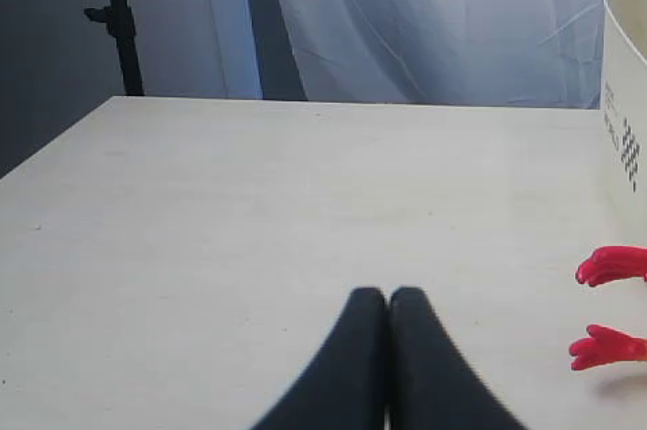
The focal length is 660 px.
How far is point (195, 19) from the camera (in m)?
1.099
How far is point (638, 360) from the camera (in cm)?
34.8
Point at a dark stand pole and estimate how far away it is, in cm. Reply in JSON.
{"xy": [115, 16], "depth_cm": 80.5}
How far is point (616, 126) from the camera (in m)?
0.473
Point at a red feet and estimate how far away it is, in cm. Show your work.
Pixel: (608, 345)
Edge pixels: (570, 350), (639, 339)
Apparent size = √((639 − 570)² + (350 − 339)²) = 70 px
Physical size ≈ 3.8 cm
Distance = focal length × physical size ÷ apparent size = 660 × 3.8 ÷ 70 = 35.8 cm
